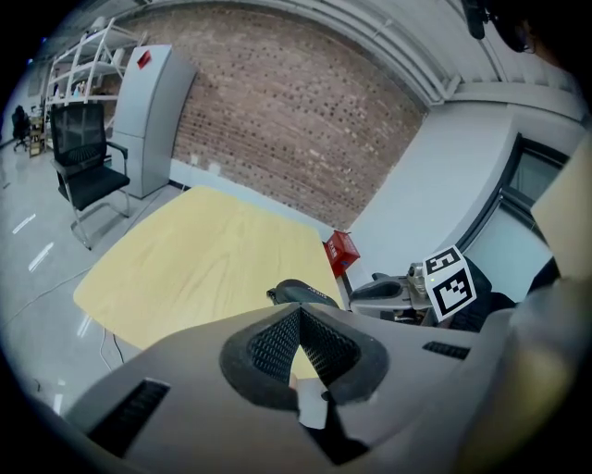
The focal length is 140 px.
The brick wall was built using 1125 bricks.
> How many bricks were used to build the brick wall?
1125 bricks
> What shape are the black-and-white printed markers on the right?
Square
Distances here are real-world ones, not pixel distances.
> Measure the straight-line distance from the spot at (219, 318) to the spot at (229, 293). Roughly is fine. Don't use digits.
five centimetres
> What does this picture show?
A fisheye view from a gripper shows a light wooden table in a room with a brick wall, a black office chair, a tall pale cabinet and a second device with black-and-white markers.
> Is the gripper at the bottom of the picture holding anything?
It doesn't clearly appear to be holding anything.
